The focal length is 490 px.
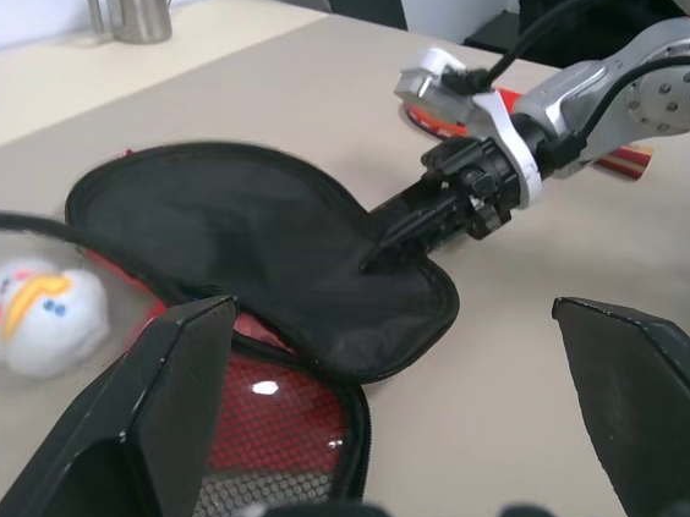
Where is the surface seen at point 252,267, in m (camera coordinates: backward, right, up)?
(-0.303, -0.058, -0.006)

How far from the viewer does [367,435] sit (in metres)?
0.222

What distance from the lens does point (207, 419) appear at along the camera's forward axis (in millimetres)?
81

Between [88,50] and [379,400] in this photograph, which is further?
[88,50]

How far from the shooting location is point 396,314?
0.281 meters

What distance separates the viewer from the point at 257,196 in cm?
36.1

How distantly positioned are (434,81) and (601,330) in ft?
0.830

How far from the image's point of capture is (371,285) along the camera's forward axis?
0.299 m

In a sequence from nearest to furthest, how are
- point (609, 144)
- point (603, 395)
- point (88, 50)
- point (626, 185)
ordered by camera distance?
point (603, 395), point (609, 144), point (626, 185), point (88, 50)

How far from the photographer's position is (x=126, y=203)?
1.098ft

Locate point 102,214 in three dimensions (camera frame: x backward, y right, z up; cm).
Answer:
(-32.3, -16.3, 2.9)

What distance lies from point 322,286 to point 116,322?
0.383 feet

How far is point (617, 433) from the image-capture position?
0.076m

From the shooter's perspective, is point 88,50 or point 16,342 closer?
point 16,342

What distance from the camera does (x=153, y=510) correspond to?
63 mm

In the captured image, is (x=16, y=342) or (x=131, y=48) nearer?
(x=16, y=342)

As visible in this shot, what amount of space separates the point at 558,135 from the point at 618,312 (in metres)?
0.248

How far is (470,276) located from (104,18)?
615 mm

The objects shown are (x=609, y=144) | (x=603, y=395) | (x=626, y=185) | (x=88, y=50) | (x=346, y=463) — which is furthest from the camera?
(x=88, y=50)

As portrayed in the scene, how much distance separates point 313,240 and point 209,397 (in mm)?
248

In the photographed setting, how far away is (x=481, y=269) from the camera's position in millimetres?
323

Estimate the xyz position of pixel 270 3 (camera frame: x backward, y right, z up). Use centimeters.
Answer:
(-82.5, -12.7, 43.7)

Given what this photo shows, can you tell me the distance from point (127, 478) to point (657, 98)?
12.63 inches
